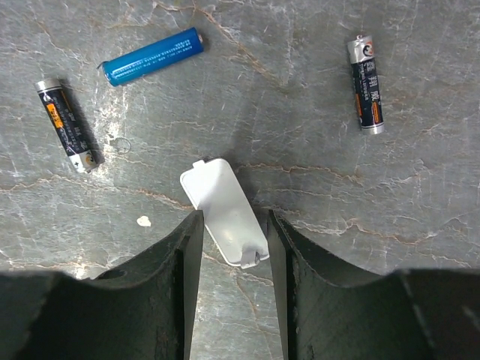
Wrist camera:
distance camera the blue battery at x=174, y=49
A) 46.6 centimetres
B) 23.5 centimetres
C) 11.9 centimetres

C

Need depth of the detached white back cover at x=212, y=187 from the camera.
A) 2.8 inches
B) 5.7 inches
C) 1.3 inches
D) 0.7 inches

B

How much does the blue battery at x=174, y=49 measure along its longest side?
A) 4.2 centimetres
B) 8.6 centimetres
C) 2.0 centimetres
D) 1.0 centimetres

A

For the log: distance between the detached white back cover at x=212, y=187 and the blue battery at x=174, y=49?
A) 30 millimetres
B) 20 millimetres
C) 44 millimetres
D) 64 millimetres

D

